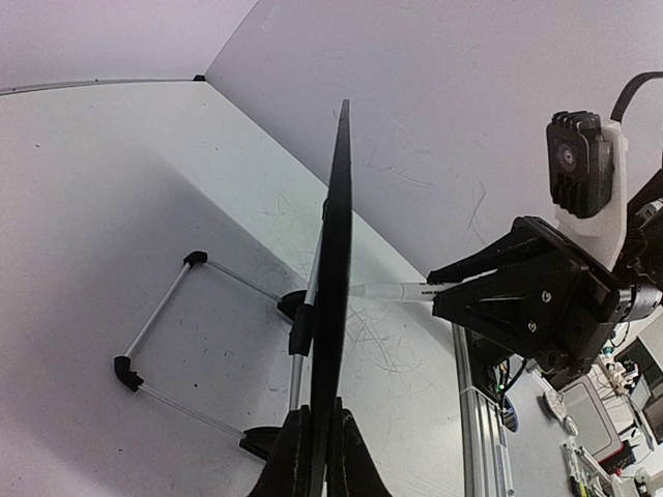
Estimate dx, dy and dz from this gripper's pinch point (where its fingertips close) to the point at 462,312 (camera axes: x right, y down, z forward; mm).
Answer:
(76, -14, 87)

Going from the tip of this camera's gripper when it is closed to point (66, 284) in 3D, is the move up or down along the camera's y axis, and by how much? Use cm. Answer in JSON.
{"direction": "up", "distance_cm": 2.0}

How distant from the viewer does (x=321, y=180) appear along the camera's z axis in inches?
28.01

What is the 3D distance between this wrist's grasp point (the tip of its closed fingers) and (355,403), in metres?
0.268

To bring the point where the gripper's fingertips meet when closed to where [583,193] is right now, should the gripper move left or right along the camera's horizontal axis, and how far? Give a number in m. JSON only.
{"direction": "right", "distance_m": 0.136}

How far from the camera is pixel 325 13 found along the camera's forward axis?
606 millimetres

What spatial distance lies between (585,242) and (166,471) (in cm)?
29.7

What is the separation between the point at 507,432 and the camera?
476mm

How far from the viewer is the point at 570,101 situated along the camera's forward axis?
531 millimetres

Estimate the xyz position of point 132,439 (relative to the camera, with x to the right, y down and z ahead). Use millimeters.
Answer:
(-122, 126, 178)

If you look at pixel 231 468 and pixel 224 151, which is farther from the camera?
pixel 224 151

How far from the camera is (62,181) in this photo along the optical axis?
0.887ft

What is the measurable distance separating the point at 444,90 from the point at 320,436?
2.182 ft

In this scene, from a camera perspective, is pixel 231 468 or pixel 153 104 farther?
pixel 153 104

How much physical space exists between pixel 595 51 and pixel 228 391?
0.813 m

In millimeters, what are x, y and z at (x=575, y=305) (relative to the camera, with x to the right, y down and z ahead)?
(144, 36, 163)

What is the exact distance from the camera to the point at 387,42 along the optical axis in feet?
1.964

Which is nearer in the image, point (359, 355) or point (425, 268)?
point (359, 355)

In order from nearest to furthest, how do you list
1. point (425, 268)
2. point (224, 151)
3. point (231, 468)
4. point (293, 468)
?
point (293, 468) < point (231, 468) < point (224, 151) < point (425, 268)

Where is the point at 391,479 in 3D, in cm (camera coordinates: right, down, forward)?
(6.7, 23.0, 28.5)

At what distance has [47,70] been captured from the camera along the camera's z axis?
33.2cm

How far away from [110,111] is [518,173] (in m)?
0.705

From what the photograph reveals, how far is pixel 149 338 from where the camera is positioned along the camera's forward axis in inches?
9.47

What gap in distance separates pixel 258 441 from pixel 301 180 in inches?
19.26

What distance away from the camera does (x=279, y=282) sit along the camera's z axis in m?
0.395

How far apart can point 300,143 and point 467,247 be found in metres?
0.407

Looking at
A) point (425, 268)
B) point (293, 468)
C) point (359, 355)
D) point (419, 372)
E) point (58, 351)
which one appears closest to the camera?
point (293, 468)
